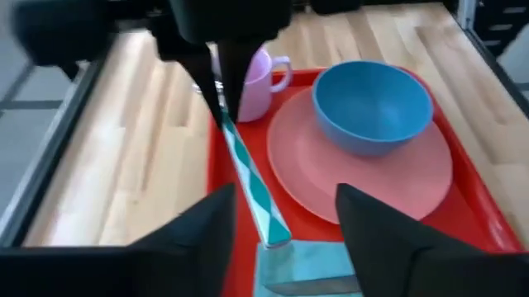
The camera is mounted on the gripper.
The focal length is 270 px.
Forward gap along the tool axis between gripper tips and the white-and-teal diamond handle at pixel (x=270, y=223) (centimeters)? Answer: 2.7 centimeters
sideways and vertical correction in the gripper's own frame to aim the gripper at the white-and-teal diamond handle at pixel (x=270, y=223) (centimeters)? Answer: 0.8 centimeters left, then 3.2 centimeters down
